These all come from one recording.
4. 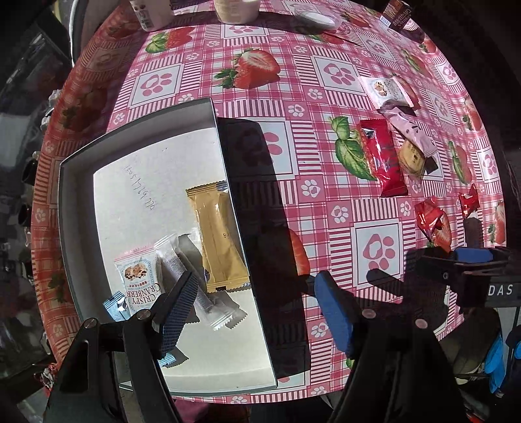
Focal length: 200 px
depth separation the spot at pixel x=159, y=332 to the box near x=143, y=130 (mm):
107
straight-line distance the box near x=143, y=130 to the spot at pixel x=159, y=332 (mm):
194
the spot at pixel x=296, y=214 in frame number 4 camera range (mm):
192
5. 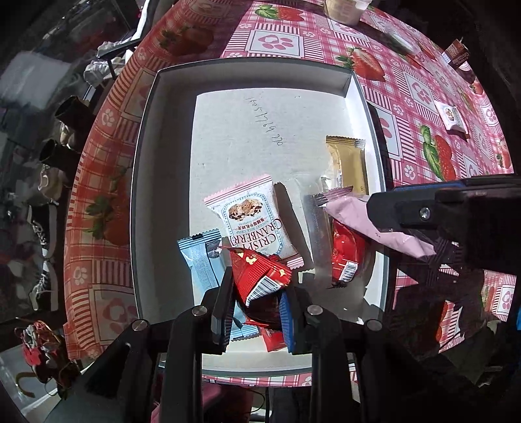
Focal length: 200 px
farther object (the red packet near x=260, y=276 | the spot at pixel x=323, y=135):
spot at pixel x=323, y=135
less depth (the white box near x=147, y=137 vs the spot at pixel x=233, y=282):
spot at pixel x=233, y=282
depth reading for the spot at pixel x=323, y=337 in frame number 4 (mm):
184
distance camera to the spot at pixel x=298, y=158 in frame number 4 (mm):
196
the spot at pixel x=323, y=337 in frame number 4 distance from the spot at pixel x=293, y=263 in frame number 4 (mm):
94
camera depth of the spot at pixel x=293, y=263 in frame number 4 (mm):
189
